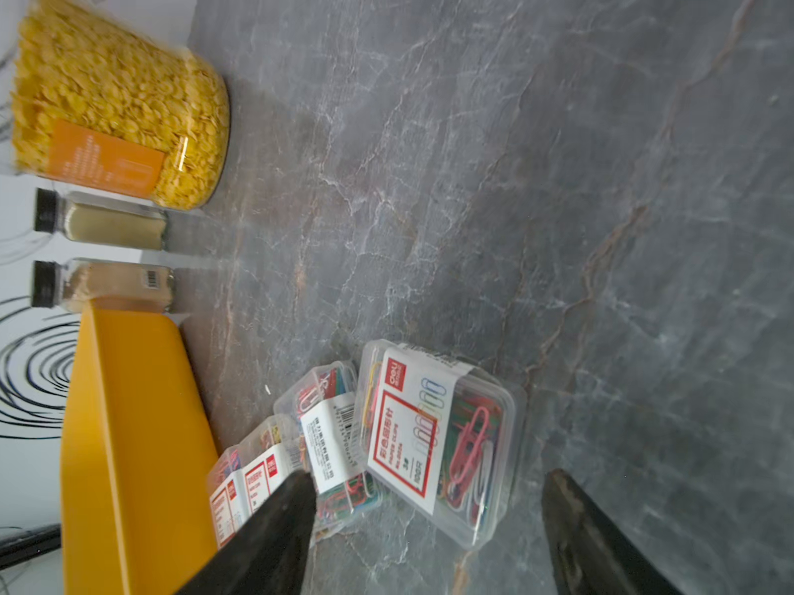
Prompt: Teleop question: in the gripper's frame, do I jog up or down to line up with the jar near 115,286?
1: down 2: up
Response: 1

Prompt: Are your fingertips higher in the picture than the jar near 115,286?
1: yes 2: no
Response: 2

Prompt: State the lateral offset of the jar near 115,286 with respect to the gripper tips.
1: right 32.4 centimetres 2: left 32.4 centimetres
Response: 2

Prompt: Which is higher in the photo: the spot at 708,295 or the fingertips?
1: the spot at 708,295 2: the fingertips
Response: 1

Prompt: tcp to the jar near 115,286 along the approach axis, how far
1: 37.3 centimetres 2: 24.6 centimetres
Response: 2

